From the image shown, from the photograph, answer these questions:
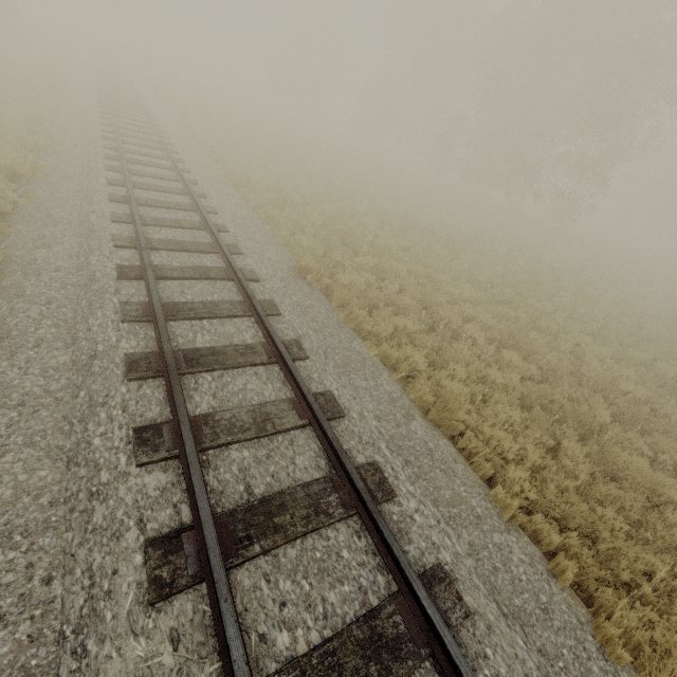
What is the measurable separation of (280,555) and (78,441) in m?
2.37

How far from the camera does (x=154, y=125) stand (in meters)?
15.1

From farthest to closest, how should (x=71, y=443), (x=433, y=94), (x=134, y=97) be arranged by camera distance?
(x=433, y=94) > (x=134, y=97) > (x=71, y=443)

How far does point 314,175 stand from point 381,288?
11.9 meters

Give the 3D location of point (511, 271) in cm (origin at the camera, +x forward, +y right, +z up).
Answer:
(1475, 754, 293)

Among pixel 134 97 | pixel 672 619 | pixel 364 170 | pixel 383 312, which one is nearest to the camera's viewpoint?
pixel 672 619

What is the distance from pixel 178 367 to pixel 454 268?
10.7 meters

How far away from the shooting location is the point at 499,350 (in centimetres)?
912

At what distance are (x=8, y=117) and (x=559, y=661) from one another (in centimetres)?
1855

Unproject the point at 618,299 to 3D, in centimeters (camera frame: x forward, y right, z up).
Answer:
(1680, 1388, 192)

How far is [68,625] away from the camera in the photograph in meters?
2.45

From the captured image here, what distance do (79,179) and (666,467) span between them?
15.2 m

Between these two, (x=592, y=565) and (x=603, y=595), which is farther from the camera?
(x=592, y=565)

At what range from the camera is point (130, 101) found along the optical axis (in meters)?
19.7

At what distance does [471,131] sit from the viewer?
31281 millimetres

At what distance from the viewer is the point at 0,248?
6.02 metres

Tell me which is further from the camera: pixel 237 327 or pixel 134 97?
pixel 134 97

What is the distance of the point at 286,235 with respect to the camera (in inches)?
399

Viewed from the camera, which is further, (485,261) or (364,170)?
(364,170)

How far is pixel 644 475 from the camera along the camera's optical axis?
576 centimetres

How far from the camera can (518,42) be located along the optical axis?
26797 mm

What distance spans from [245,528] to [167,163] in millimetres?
12839
